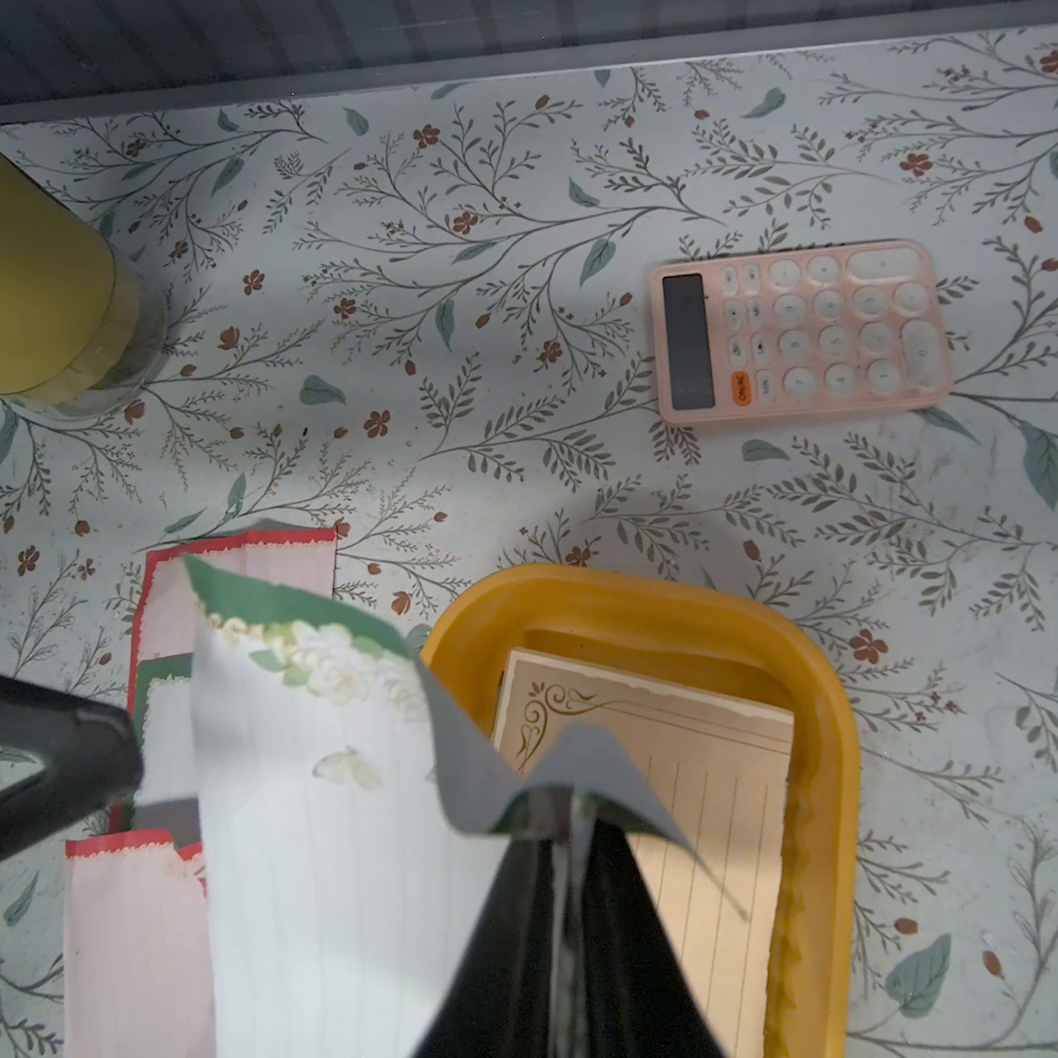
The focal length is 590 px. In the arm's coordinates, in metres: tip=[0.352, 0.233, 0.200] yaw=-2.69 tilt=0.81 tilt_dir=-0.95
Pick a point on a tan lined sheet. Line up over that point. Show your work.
Tan lined sheet: pixel (707, 778)
Spot straight below the gripper: (579, 859)
Error right in the image ≈ 0.025 m
Error up in the image ≈ 0.003 m
Image right, in the arm's axes = (cos(yaw), sin(yaw)) = (cos(-2.69), sin(-2.69)) = (-0.900, -0.436)
Image up, in the arm's axes = (-sin(yaw), cos(yaw)) = (0.436, -0.900)
Move = error right × image right + error up × image up = 0.025 × (-0.900, -0.436) + 0.003 × (0.436, -0.900) = (-0.021, -0.014) m
Goal = tip + move = (0.352, 0.233) + (-0.021, -0.014) = (0.331, 0.219) m
Distance to move = √((-0.021)² + (-0.014)²) = 0.025 m
Lined up before the move (within 0.02 m)? 0.025 ≥ 0.02, so no
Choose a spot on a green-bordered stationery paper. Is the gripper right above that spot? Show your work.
Green-bordered stationery paper: pixel (322, 826)
Spot straight below the gripper: (579, 859)
Error right in the image ≈ -0.055 m
Error up in the image ≈ 0.002 m
Image right, in the arm's axes = (cos(yaw), sin(yaw)) = (cos(-2.69), sin(-2.69)) = (-0.900, -0.436)
Image up, in the arm's axes = (-sin(yaw), cos(yaw)) = (0.436, -0.900)
Move = error right × image right + error up × image up = -0.055 × (-0.900, -0.436) + 0.002 × (0.436, -0.900) = (0.050, 0.022) m
Goal = tip + move = (0.352, 0.233) + (0.050, 0.022) = (0.402, 0.255) m
Distance to move = √(0.050² + 0.022²) = 0.055 m
Lined up (within 0.02 m)? 0.055 ≥ 0.02, so no
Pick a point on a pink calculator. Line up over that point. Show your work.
Pink calculator: pixel (805, 329)
Spot straight below the gripper: (579, 859)
Error right in the image ≈ 0.087 m
Error up in the image ≈ 0.204 m
Image right, in the arm's axes = (cos(yaw), sin(yaw)) = (cos(-2.69), sin(-2.69)) = (-0.900, -0.436)
Image up, in the arm's axes = (-sin(yaw), cos(yaw)) = (0.436, -0.900)
Move = error right × image right + error up × image up = 0.087 × (-0.900, -0.436) + 0.204 × (0.436, -0.900) = (0.011, -0.222) m
Goal = tip + move = (0.352, 0.233) + (0.011, -0.222) = (0.363, 0.011) m
Distance to move = √(0.011² + (-0.222)²) = 0.222 m
Lined up before the move (within 0.02 m)? 0.222 ≥ 0.02, so no
